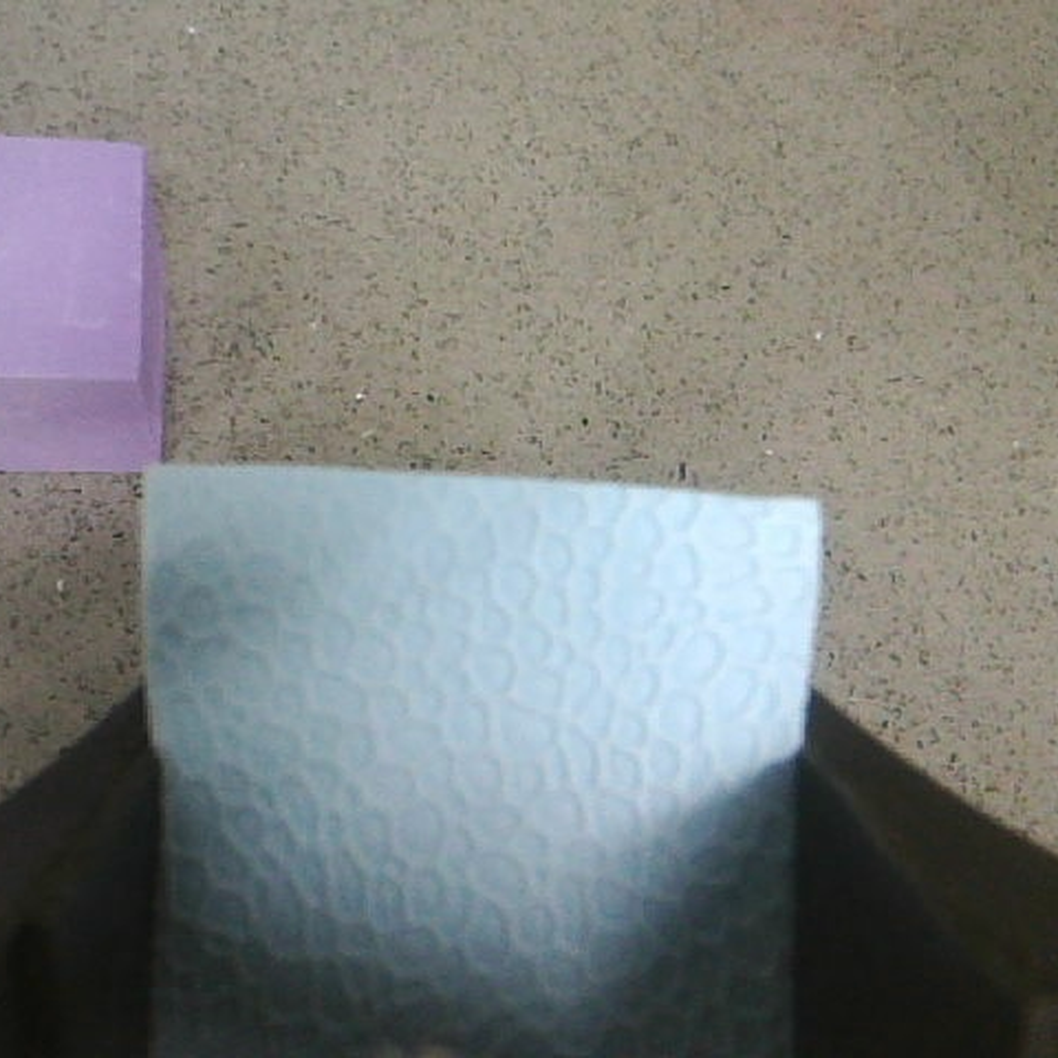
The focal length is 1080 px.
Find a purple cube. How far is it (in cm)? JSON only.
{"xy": [3, 298], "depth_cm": 22.9}
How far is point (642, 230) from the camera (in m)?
0.342
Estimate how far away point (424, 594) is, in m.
0.093
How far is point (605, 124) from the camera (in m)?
0.353
